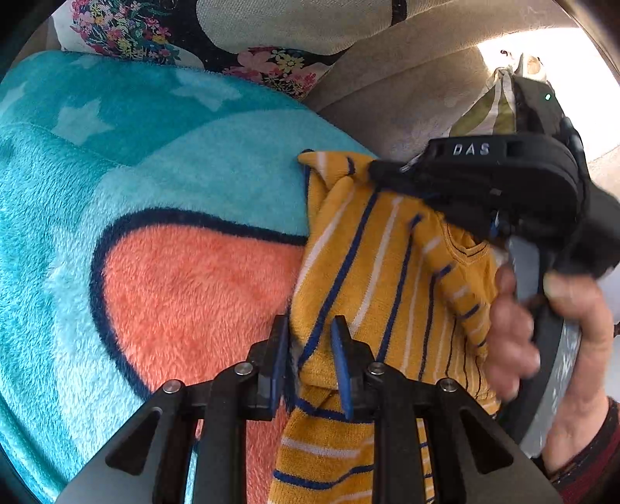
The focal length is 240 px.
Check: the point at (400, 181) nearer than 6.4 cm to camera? no
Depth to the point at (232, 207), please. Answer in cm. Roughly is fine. 13 cm
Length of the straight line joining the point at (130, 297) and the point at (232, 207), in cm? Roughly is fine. 7 cm
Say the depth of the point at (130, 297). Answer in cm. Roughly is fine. 8 cm
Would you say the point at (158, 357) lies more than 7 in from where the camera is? no
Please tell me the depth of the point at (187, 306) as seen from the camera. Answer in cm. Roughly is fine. 10 cm
